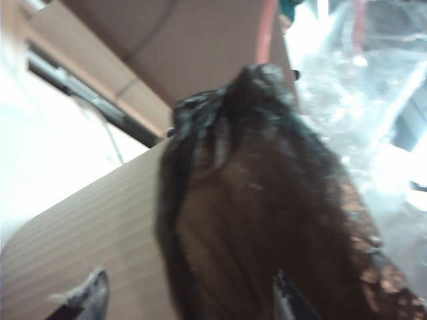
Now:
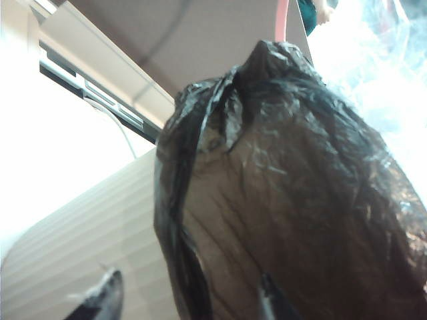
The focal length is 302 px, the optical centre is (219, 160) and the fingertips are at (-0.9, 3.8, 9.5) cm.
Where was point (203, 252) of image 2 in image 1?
[195, 252]
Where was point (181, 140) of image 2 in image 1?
[179, 161]
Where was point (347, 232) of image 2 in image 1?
[308, 235]
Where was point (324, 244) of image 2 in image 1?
[290, 245]
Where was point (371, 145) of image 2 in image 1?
[330, 166]
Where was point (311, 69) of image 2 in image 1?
[286, 97]
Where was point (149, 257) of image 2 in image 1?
[142, 255]
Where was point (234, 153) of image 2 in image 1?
[223, 172]
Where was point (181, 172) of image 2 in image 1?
[179, 189]
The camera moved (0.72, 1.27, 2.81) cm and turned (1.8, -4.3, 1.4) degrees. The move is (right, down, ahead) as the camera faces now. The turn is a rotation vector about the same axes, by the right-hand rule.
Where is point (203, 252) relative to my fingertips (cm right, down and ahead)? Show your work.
Same point in image 1: (195, 252)
Lens distortion: small
Without the rotation = (195, 252) rotated by (-1.8, 4.3, -1.4) degrees = (220, 262)
Shift in x = 220 − 203 = 17 px
Pixels from centre = 220 − 219 = 1 px
Depth = (focal length × move right − pixels from centre × move ahead) / shift = (302 × 0.72 − 1 × 2.81) / 17 = (217.44 − 2.81) / 17 = 214.63 / 17 = 12.6 cm
Right of the camera = (x − centre x) × depth / focal length = (203 − 219) × 12.6 / 302 = -0.7 cm
Down from the camera = (y − centre y) × depth / focal length = (252 − 160) × 12.6 / 302 = 3.8 cm
From the fingertips = (right, down, depth) − fingertips = (-0.7, 3.8, 12.6) − (-0.9, 3.8, 9.5) = (0.2, 0.0, 3.1) cm
Would the fingertips close on that exact spot? no
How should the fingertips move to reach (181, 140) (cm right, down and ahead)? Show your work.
Same point in image 1: (179, 161)
Lens distortion: small
Without the rotation = (179, 161) rotated by (-1.8, 4.3, -1.4) degrees = (202, 171)
Shift in y = 171 − 140 = 31 px
Pixels from centre = 171 − 160 = 11 px
Depth = (focal length × move down − pixels from centre × move ahead) / shift = (302 × 1.27 − 11 × 2.81) / 31 = (383.54 − 30.91) / 31 = 352.63 / 31 = 11.4 cm
Right of the camera = (x − centre x) × depth / focal length = (181 − 219) × 11.4 / 302 = -1.4 cm
Down from the camera = (y − centre y) × depth / focal length = (140 − 160) × 11.4 / 302 = -0.8 cm
From the fingertips = (right, down, depth) − fingertips = (-1.4, -0.8, 11.4) − (-0.9, 3.8, 9.5) = (-0.5, -4.6, 1.9) cm
Would the fingertips close on that exact spot? no
